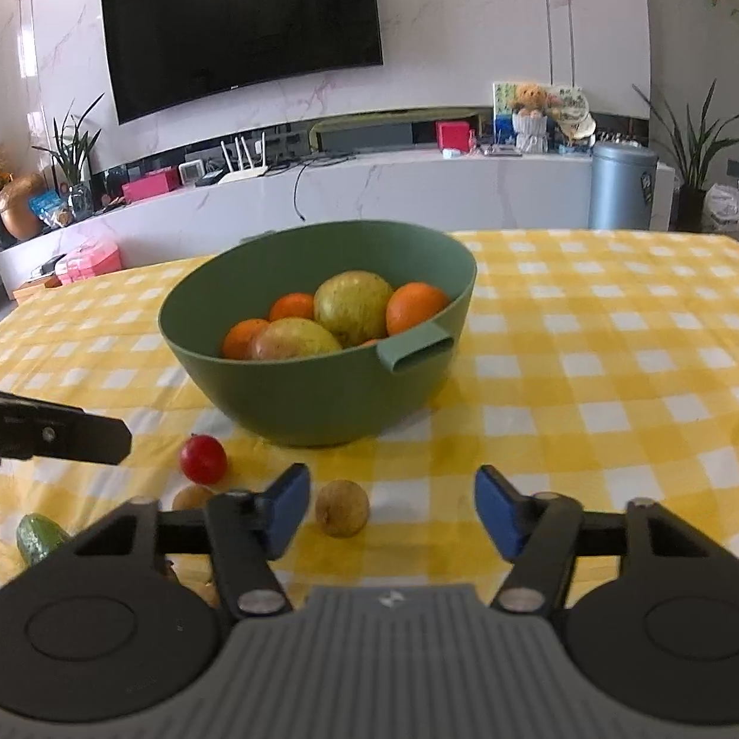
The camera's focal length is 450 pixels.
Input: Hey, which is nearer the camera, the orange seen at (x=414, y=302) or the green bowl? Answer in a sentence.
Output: The nearer to the camera, of the orange seen at (x=414, y=302) and the green bowl, is the green bowl.
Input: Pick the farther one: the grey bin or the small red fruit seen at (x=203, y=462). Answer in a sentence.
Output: Comparing the grey bin with the small red fruit seen at (x=203, y=462), the object at greater depth is the grey bin.
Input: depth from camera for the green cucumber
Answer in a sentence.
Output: Along the camera's viewing axis, the green cucumber is 0.164m out.
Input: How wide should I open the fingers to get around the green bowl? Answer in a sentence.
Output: The real-world width of the green bowl is close to 0.150m.
